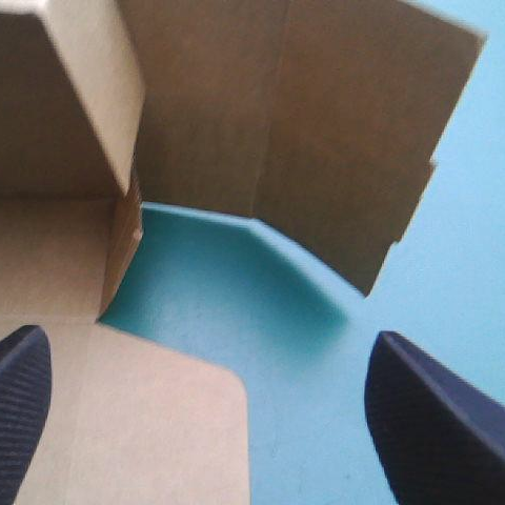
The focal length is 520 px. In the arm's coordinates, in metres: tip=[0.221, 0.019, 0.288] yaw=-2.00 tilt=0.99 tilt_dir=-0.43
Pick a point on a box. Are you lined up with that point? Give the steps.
Box: at (195, 83)
Spot straight below the gripper: below the image
Offset right in the image ≈ -0.007 m
Offset up in the image ≈ 0.194 m
Image right, in the arm's axes = (cos(yaw), sin(yaw)) = (cos(-2.00), sin(-2.00)) = (-0.416, -0.909)
Image up, in the arm's axes = (-sin(yaw), cos(yaw)) = (0.909, -0.416)
Move = offset right × image right + offset up × image up = -0.007 × (-0.416, -0.909) + 0.194 × (0.909, -0.416) = (0.179, -0.074) m
Target = tip + move = (0.221, 0.019) + (0.179, -0.074) = (0.400, -0.055) m
Length of the move = √(0.179² + (-0.074)²) = 0.194 m
Lined up (within 0.02 m)? 0.194 ≥ 0.02, so no
